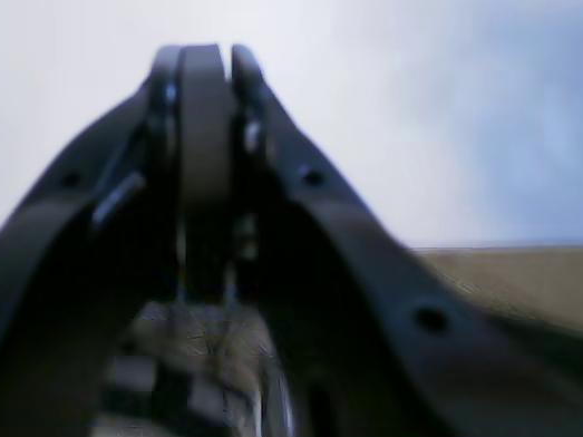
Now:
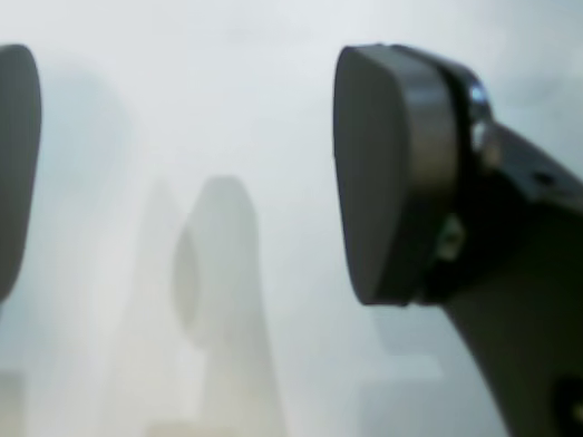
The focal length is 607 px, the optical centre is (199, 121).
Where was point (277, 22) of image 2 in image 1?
out of view
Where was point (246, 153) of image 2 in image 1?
out of view
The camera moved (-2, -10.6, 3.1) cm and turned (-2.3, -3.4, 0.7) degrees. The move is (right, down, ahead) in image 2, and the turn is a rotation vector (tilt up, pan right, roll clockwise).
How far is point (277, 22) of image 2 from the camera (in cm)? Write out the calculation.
In image 1: out of view, so can't triangulate
Depth ≈ 18.4 cm
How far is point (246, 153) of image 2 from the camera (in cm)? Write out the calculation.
In image 1: out of view, so can't triangulate
Depth ≈ 17.8 cm
